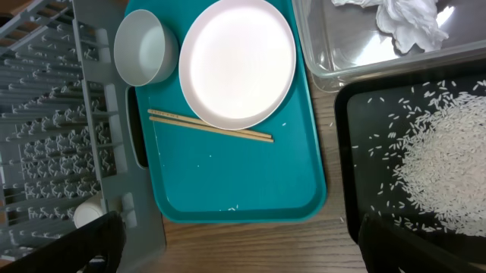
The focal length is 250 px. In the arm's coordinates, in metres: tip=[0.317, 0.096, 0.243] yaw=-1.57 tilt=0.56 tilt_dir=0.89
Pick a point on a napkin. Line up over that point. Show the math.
Napkin: pixel (411, 18)
Spot straight below the gripper: (326, 148)
Offset right in the image: about 0.077 m
Offset up in the image: about 0.133 m
Image right, in the arm's axes = (cos(yaw), sin(yaw)) = (cos(-1.57), sin(-1.57)) = (0.001, -1.000)
Image up, in the arm's axes = (-sin(yaw), cos(yaw)) = (1.000, 0.001)
Move = offset right * image right + offset up * image up = 0.077 * (0.001, -1.000) + 0.133 * (1.000, 0.001) = (0.133, -0.077) m
Goal = tip + move = (0.317, 0.096) + (0.133, -0.077) = (0.450, 0.019) m
Distance to move = sqrt(0.133^2 + (-0.077)^2) = 0.154 m
Lined up before moving (within 0.02 m)? 0.154 >= 0.02, so no
